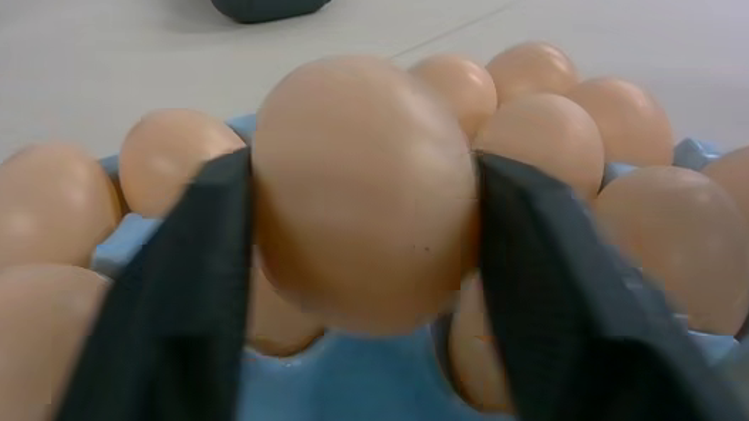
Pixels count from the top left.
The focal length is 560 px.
Roughly where is the tan egg relative to the camera, in millimetres? Use x right, y down, z forward for the axes and give x, y, z.
[6, 6, 85]

